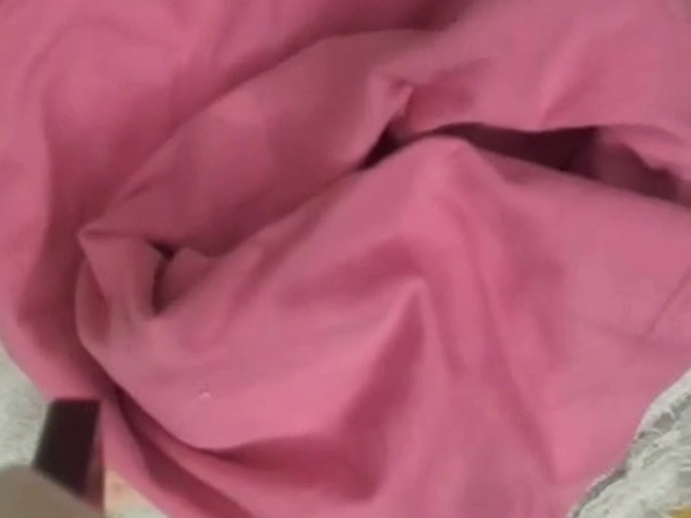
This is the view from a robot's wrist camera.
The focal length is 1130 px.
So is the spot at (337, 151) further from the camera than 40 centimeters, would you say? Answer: No.
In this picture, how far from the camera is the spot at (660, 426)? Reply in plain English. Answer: The depth of the spot at (660, 426) is 41.2 centimeters.
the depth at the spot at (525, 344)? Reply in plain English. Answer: Judging by eye, the spot at (525, 344) is 27.3 centimeters from the camera.
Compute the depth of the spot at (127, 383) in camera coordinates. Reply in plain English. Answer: The z-distance from the camera to the spot at (127, 383) is 25.5 centimeters.
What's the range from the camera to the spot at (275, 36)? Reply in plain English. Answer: The camera is separated from the spot at (275, 36) by 27.1 centimeters.
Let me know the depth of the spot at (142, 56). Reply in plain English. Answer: The spot at (142, 56) has a depth from the camera of 26.6 centimeters.
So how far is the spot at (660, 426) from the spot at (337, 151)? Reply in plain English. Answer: In the real scene, the spot at (660, 426) and the spot at (337, 151) are separated by 21.2 centimeters, point to point.
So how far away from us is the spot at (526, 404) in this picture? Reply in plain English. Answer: From the viewpoint of this photo, the spot at (526, 404) is 28.0 centimeters away.
